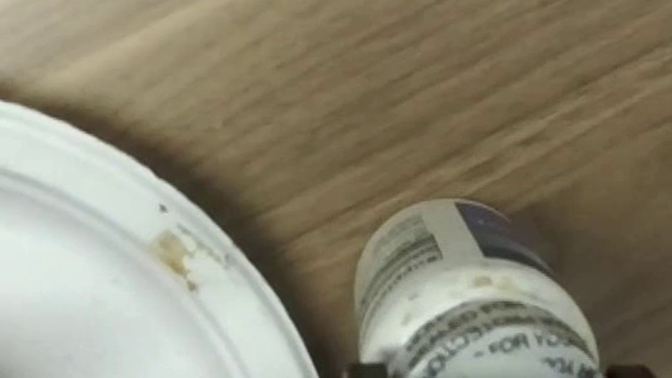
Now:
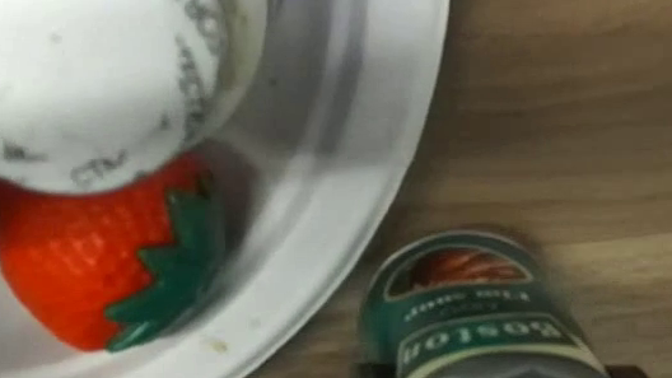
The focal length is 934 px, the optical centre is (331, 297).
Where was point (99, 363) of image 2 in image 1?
out of view
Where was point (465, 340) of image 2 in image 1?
out of view
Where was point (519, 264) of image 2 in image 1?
out of view
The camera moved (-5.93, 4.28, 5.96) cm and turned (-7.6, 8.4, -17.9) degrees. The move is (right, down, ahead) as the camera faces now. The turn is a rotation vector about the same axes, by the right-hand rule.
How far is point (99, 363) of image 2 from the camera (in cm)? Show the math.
Same point in image 1: out of view, so can't triangulate
Estimated depth ≈ 20.9 cm
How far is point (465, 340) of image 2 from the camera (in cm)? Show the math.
Same point in image 1: out of view, so can't triangulate
Estimated depth ≈ 16.0 cm
